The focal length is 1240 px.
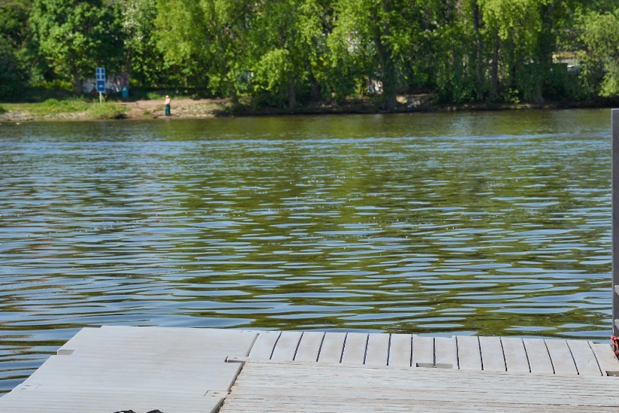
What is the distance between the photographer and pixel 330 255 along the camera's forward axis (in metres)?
15.8

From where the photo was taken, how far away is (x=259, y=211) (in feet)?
69.1

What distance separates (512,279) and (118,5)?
181ft

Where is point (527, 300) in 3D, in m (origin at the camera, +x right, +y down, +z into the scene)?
(2.18, 0.94, 12.27)

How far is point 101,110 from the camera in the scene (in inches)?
2334

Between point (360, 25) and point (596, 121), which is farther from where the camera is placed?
point (360, 25)

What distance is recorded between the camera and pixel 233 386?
24.1 feet

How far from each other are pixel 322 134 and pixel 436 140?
6094 millimetres

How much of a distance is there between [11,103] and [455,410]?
5865 cm

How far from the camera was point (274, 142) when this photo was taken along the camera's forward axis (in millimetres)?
39582

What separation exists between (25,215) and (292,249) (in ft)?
21.5

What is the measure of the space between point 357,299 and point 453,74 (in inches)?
1940

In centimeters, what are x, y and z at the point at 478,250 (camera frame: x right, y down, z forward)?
(218, 57, 1585)

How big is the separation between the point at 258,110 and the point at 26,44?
509 inches

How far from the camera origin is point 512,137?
38.5 meters

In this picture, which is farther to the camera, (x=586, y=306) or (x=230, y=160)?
(x=230, y=160)

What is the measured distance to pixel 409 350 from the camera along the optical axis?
26.6 feet

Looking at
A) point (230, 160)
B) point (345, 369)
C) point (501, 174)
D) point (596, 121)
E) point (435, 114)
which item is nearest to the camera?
point (345, 369)

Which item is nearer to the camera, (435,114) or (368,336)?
(368,336)

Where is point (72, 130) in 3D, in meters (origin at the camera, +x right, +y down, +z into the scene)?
(-9.25, -2.95, 49.32)

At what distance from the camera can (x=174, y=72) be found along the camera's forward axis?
6680 centimetres

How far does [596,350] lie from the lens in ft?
26.8

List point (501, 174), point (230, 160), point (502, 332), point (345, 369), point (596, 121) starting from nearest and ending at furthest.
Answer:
1. point (345, 369)
2. point (502, 332)
3. point (501, 174)
4. point (230, 160)
5. point (596, 121)
